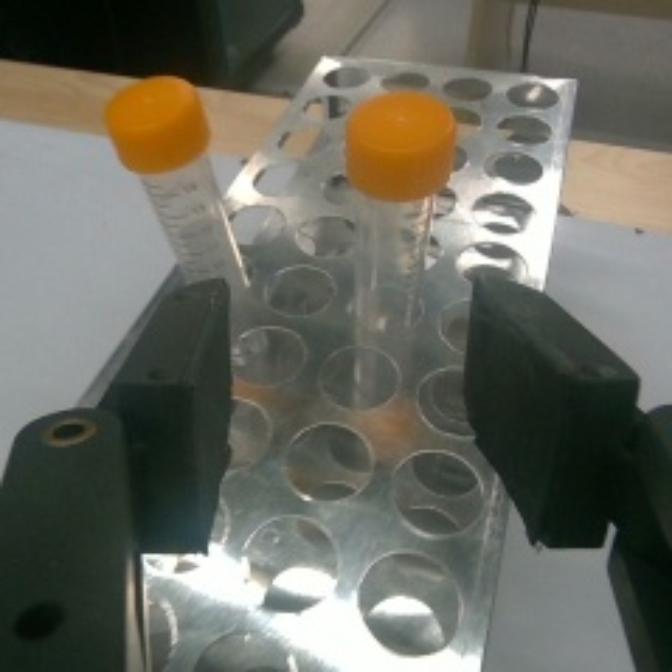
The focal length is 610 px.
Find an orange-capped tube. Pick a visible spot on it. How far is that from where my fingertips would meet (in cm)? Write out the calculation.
Where the fingertips would meet: at (353, 381), depth ≈ 11.2 cm
Orange-capped tube: at (156, 116), depth ≈ 12.4 cm
Ahead = object depth - fingertip depth = 12.4 - 11.2 = 1.2 cm
Right of the fingertips ≈ -3.9 cm
Down from the fingertips ≈ -5.3 cm
Distance = √(ahead² + right² + down²) = √(1.2² + (-3.9)² + (-5.3)²) = 6.7 cm
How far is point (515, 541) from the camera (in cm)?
19.2
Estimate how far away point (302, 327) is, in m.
0.158
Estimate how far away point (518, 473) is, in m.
0.087
